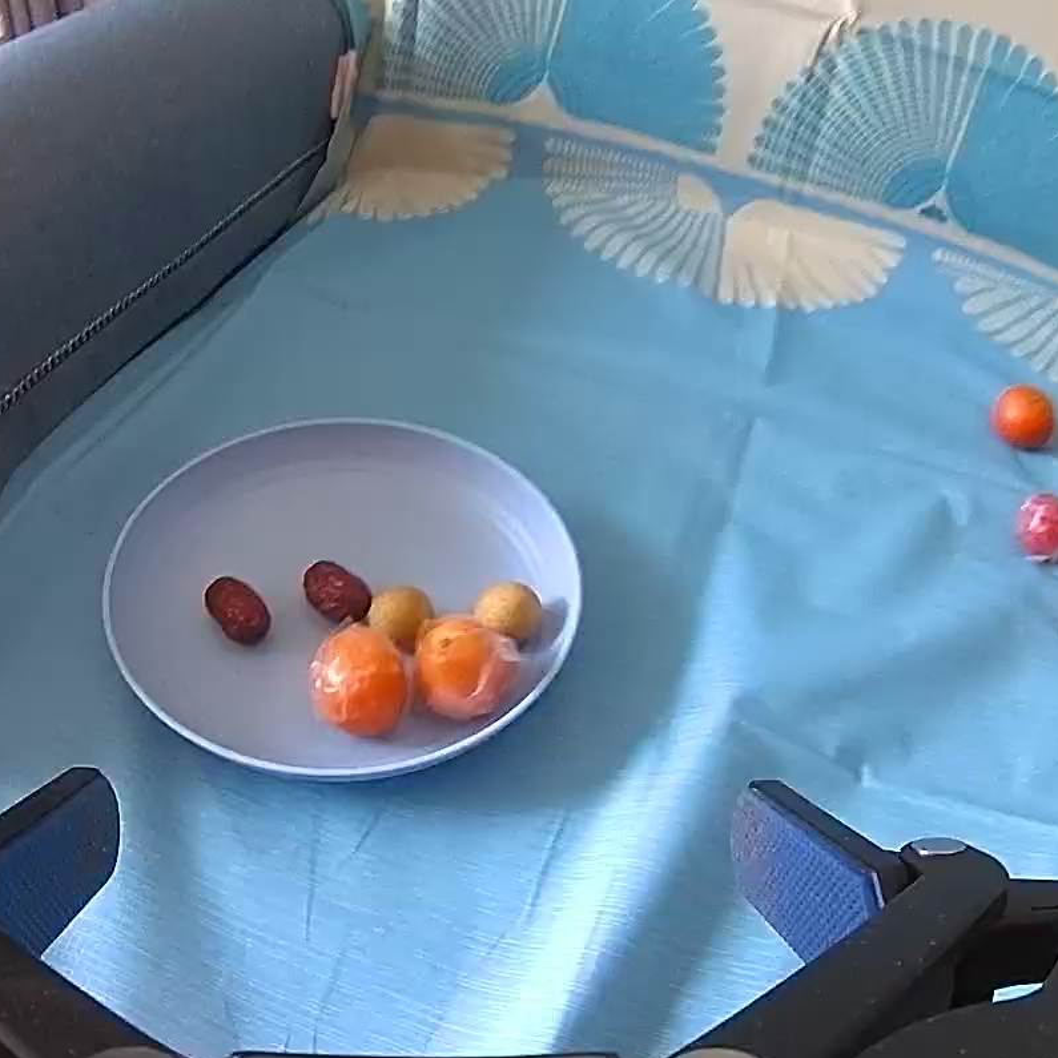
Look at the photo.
Query: Which item needs a wide doorway for the arm to carry it through, the orange fruit seen at (357, 671) or the plate seen at (402, 503)?
Result: the plate
Query: Poking the orange fruit seen at (357, 671) so it moves toward the image's vertical centre line: left or right side?
Result: left
